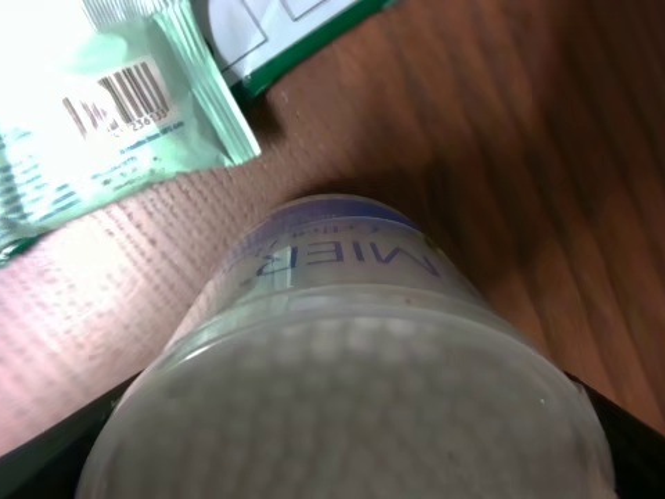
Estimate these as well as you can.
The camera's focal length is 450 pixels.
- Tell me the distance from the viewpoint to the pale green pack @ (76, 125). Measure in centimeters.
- The depth is 11.3 cm.
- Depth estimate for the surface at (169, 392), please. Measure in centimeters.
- That's 6.0 cm.
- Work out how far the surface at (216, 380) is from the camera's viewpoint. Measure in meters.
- The camera is 0.059 m from the surface at (216, 380).
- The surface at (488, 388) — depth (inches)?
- Somewhere near 2.4 in.
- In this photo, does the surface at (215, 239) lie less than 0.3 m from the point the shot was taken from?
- Yep.
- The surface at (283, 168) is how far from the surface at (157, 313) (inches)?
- Estimated: 2.7 in.
